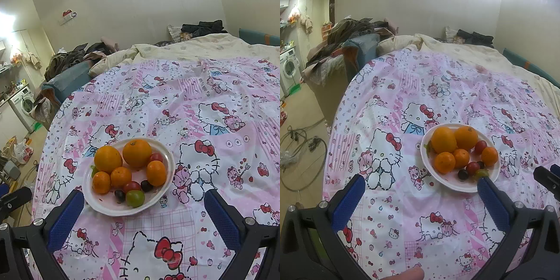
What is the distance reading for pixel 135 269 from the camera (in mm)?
153

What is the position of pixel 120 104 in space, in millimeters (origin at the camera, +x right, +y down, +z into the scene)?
(-75, -137, 547)

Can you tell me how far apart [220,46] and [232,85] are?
74.5 centimetres

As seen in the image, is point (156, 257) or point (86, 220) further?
point (86, 220)

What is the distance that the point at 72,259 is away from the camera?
0.178 meters

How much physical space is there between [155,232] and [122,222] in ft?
0.207

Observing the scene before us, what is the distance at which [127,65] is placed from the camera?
0.781 metres

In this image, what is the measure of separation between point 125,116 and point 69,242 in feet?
1.276

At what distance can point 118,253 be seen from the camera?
18.5cm

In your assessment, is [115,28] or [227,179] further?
[115,28]

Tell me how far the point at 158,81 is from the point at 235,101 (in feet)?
1.133

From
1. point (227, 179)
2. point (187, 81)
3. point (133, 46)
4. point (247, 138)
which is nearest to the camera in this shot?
point (227, 179)

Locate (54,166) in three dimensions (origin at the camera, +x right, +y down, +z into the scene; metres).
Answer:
(-0.252, 0.074, 0.374)

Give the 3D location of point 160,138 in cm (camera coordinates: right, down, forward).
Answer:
(5.0, -0.3, 35.3)

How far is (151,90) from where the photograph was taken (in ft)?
1.742

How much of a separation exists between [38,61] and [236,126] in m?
3.299

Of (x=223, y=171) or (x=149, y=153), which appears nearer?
(x=223, y=171)

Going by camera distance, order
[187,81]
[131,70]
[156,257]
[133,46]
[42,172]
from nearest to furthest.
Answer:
[156,257] → [42,172] → [187,81] → [131,70] → [133,46]

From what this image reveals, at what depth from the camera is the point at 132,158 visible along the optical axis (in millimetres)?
296

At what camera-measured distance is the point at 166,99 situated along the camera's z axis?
19.10 inches

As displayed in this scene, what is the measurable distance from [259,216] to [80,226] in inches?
12.46

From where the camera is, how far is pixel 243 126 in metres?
0.277

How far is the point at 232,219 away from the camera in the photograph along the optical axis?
0.062 metres
